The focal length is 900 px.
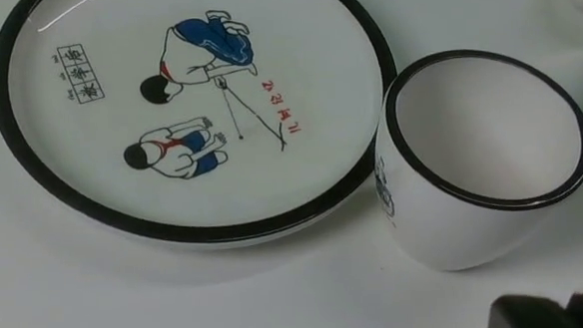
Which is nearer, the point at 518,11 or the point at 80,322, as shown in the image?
the point at 80,322

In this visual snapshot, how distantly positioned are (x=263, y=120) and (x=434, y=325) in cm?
12.1

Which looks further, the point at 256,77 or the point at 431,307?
the point at 256,77

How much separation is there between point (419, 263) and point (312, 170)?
6.1cm

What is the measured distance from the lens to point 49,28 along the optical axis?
1.419ft

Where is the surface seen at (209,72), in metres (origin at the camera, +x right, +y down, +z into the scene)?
(-0.040, -0.045, 0.438)

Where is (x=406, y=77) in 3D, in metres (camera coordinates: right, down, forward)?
(0.045, -0.034, 0.355)

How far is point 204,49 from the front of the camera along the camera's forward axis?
1.462 feet

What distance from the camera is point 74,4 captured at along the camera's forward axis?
44.3 centimetres

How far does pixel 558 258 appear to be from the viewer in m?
0.409

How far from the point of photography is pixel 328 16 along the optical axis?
455 millimetres

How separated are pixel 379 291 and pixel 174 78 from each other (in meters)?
0.141

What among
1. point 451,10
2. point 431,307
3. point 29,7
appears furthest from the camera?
point 451,10

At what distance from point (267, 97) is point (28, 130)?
114 millimetres

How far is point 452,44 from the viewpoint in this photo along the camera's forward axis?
0.481 m

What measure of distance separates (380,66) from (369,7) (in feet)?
0.228

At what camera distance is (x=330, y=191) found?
1.260 ft

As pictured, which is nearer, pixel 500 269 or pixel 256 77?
pixel 500 269

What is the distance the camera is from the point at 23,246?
373 mm

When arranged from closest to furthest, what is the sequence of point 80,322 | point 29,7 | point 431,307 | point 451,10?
point 80,322
point 431,307
point 29,7
point 451,10

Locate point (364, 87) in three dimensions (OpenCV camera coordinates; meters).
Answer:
(0.035, -0.037, 0.431)

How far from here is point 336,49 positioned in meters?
0.448

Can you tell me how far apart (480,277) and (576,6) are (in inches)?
7.53
